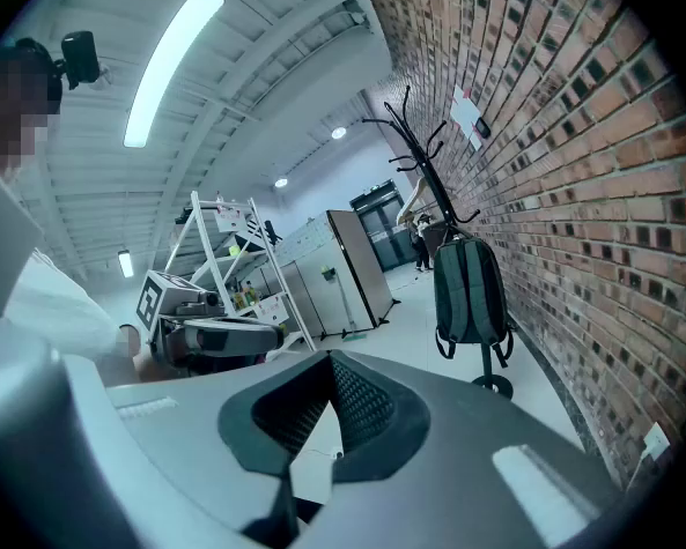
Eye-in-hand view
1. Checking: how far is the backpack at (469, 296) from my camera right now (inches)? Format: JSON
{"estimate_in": 24.0}
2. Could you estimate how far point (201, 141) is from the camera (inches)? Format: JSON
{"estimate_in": 43.6}
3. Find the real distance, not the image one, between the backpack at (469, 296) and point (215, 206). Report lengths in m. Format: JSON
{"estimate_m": 1.778}
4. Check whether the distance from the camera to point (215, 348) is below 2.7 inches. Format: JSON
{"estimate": false}
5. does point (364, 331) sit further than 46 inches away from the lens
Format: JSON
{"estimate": true}
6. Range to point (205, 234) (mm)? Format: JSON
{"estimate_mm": 1006}
